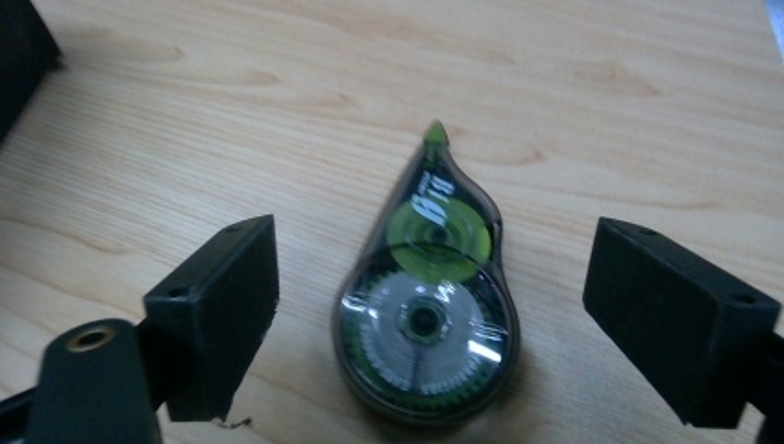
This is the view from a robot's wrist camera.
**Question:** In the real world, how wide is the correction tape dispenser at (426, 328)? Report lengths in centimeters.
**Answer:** ~4.7 centimetres

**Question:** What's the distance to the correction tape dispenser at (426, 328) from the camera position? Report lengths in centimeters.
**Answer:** ~10.2 centimetres

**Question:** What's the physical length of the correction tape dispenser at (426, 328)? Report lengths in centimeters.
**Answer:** ~6.8 centimetres

